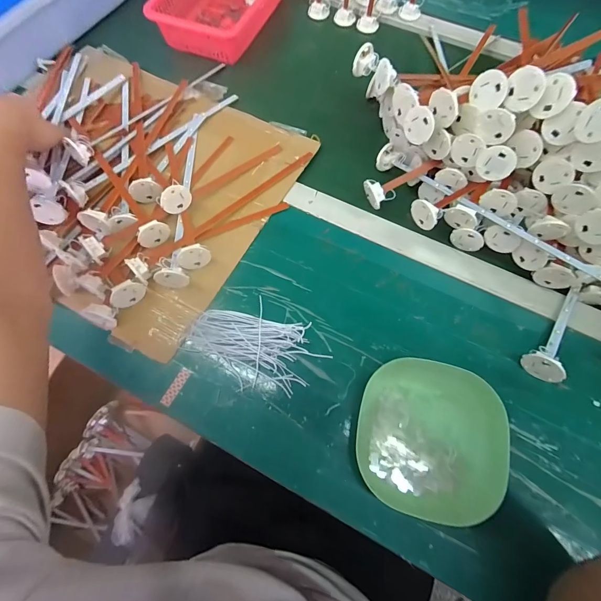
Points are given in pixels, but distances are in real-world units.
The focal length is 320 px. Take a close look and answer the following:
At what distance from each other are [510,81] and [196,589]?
560 mm

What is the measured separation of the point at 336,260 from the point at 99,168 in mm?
350

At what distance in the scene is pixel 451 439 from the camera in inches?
13.17

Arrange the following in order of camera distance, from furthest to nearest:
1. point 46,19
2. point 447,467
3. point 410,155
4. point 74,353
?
point 46,19
point 410,155
point 74,353
point 447,467

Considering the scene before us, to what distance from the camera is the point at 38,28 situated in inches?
19.91

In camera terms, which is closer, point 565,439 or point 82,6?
point 565,439

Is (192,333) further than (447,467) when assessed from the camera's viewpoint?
Yes

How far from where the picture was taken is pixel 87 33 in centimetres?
57.8

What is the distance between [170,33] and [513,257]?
63.8 cm

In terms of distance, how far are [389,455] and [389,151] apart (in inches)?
15.19

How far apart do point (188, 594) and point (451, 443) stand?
26.9 centimetres

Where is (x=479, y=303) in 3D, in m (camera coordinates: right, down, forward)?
(0.222, 0.004, 0.402)

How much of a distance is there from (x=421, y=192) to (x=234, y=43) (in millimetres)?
400

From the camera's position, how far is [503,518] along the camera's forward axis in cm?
31.6

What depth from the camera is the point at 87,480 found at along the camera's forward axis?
38.24 inches

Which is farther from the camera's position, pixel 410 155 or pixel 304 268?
pixel 410 155

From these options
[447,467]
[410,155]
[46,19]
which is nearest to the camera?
[447,467]

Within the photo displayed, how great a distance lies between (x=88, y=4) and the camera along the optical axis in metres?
0.552

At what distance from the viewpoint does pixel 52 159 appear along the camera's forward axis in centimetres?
44.7

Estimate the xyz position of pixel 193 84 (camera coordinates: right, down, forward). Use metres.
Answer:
(-0.174, -0.353, 0.527)

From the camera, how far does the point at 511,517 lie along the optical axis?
318 millimetres

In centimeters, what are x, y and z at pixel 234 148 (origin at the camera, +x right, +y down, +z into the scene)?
(-9.8, -22.6, 47.9)

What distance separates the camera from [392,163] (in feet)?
1.483
